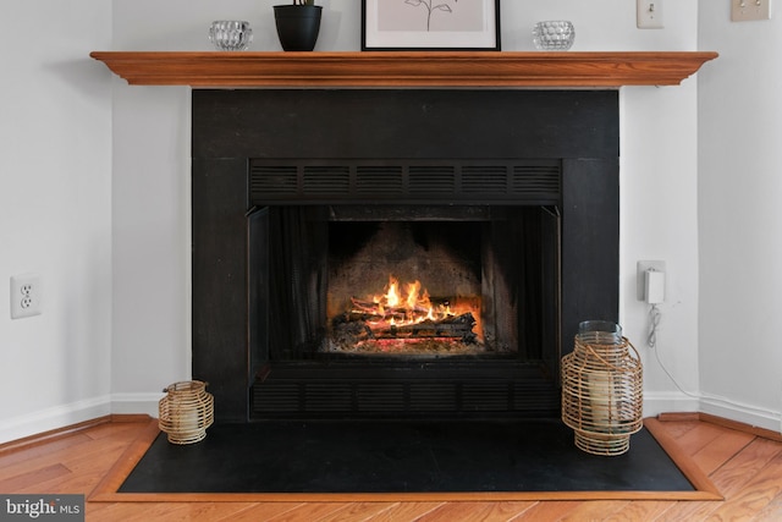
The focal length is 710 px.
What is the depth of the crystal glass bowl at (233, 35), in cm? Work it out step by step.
Opposite edges: (209, 35), (252, 35)
Physical size ≈ 13.5 cm
Size in pixels = 252 - 209 = 43 px
Distance = focal length × physical size / size in pixels = 710 × 13.5 / 43 = 222.9 cm
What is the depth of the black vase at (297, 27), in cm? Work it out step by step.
Opposite edges: (274, 18), (321, 18)
Physical size ≈ 14.5 cm
Size in pixels = 321 - 274 = 47 px
Distance = focal length × physical size / size in pixels = 710 × 14.5 / 47 = 219.0 cm
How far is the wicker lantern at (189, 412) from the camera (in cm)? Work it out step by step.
Opposite edges: (185, 380), (185, 444)
Physical size ≈ 19.4 cm
Size in pixels = 444 - 380 = 64 px
Distance = focal length × physical size / size in pixels = 710 × 19.4 / 64 = 215.2 cm
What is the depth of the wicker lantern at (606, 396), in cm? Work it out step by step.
Opposite edges: (602, 320), (601, 455)
Physical size ≈ 39.5 cm
Size in pixels = √((602 - 601)² + (455 - 320)²) = 135 px
Distance = focal length × physical size / size in pixels = 710 × 39.5 / 135 = 207.7 cm
